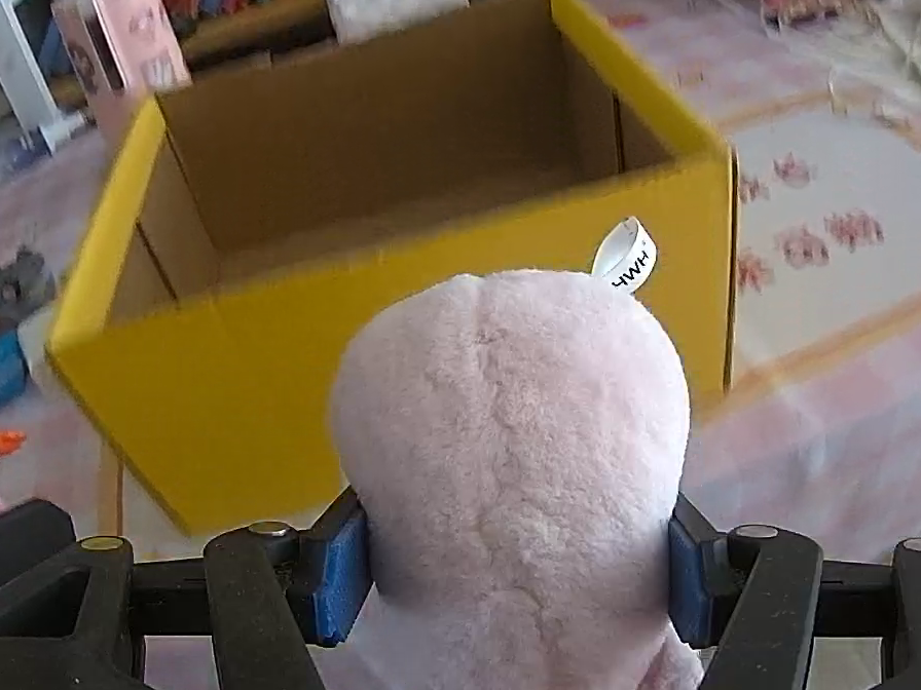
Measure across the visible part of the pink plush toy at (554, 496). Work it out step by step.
True size ≈ 5.0 cm
Edge pixels: (361, 498), (676, 495)
Apparent size = √((676 - 361)² + (498 - 495)²) = 315 px
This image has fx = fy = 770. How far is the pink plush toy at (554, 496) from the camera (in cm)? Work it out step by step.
Depth = focal length × true size / apparent size = 770 × 5.0 / 315 = 12.2 cm
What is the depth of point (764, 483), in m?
0.302
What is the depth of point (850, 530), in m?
0.358
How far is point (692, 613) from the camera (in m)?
0.097
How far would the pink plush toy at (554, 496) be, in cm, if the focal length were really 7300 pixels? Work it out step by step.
Depth = focal length × true size / apparent size = 7300 × 5.0 / 315 = 115.9 cm
